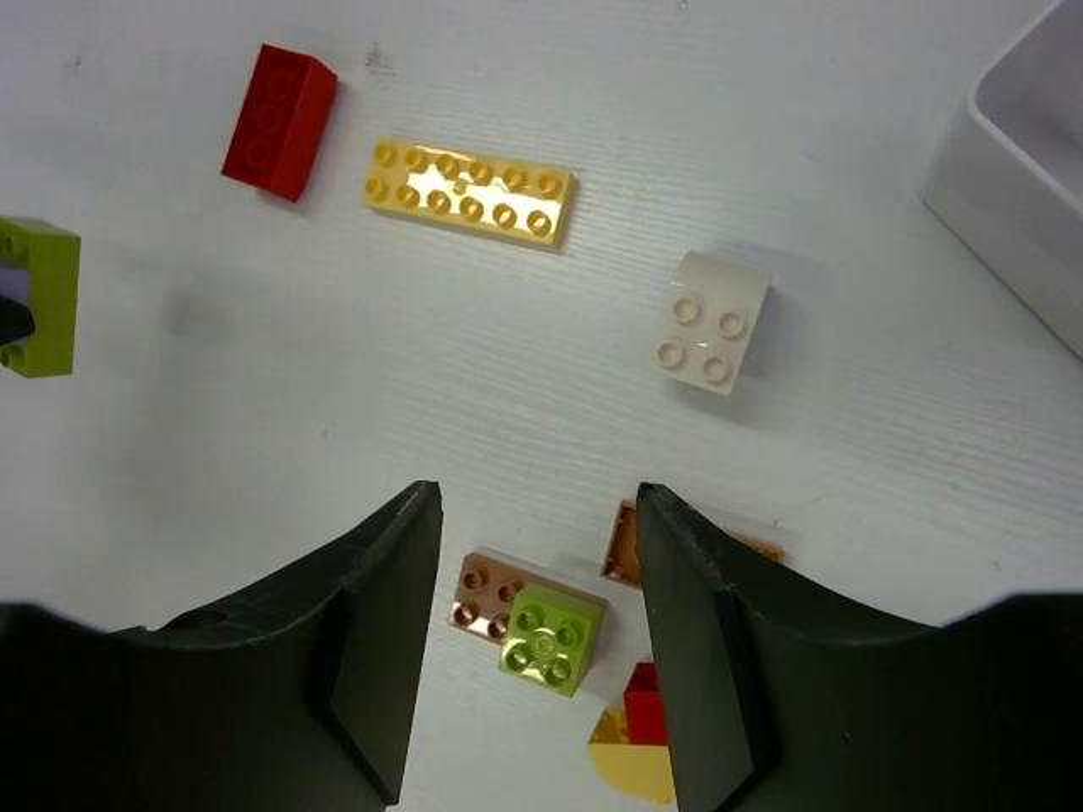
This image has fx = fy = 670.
Should the white four-stud brick at [714, 322] be moved right or left so that it lands in the horizontal middle of the photo?
=> left
right or left: where does the brown brick at [479, 596] have to go to get to the white four-stud brick at [714, 322]?
=> right
Compared with 2.7 inches, is the white four-stud brick at [714, 322] narrower? Yes or no?
=> yes
which way does the brown brick at [479, 596] move in the image to get to the white four-stud brick at [714, 322], up or down?
=> up
